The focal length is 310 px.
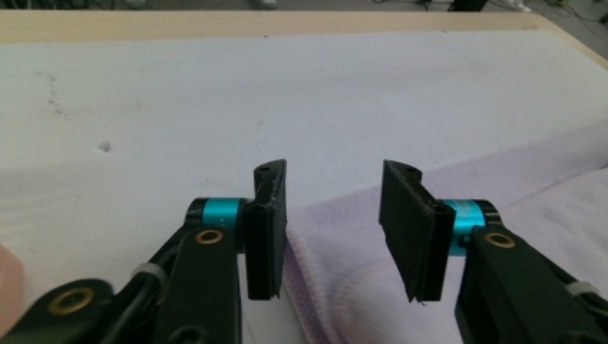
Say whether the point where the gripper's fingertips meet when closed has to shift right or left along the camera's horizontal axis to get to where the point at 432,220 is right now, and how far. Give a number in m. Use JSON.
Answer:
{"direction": "right", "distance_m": 0.021}

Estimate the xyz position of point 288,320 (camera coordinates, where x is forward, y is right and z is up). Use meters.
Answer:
(0.129, -0.006, -0.062)

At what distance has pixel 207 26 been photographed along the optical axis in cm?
24.8

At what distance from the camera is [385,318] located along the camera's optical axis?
0.389 ft

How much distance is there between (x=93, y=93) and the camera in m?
0.177

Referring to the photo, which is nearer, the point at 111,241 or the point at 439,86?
the point at 111,241

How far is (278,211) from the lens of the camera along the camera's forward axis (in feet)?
0.271

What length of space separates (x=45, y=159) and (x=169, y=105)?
67mm

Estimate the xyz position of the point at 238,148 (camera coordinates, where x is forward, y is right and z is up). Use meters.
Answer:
(0.176, -0.037, 0.013)

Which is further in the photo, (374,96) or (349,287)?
(374,96)

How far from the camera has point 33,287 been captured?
0.116m

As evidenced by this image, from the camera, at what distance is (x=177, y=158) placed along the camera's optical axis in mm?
164

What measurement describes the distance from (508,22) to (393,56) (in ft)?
0.826

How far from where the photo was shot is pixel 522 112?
0.875 ft

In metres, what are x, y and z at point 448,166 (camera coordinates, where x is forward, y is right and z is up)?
(0.206, 0.095, 0.003)

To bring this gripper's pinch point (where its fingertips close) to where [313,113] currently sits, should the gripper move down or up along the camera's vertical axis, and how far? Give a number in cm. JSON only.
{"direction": "up", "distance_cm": 4.6}

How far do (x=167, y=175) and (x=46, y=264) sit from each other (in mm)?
59

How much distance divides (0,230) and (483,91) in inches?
13.09

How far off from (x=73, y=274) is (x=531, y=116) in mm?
332

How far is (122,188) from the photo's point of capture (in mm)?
147

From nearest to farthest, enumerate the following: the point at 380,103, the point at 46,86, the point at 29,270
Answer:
the point at 29,270 → the point at 46,86 → the point at 380,103

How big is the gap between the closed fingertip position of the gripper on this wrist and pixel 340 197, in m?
0.060

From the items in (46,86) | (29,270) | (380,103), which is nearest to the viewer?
(29,270)

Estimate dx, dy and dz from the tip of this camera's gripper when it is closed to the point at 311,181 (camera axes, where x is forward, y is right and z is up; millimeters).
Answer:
(61, -5, 2)

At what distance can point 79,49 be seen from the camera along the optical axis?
19.6 cm

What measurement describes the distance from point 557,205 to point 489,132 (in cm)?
6.7
